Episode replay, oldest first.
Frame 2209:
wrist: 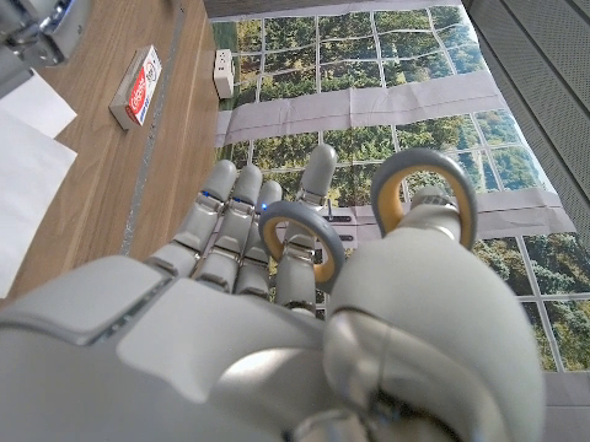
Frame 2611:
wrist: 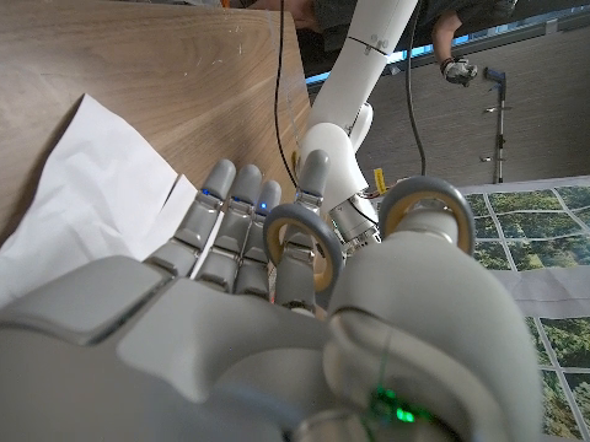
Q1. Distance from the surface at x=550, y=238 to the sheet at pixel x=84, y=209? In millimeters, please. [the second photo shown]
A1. 1058 millimetres

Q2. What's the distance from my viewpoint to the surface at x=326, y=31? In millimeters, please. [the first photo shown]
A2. 996 millimetres

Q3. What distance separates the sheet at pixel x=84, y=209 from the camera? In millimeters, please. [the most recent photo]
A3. 207 millimetres

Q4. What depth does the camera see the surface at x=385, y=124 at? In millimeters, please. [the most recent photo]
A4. 1986 millimetres

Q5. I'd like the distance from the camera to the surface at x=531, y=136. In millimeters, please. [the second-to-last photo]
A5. 1455 millimetres

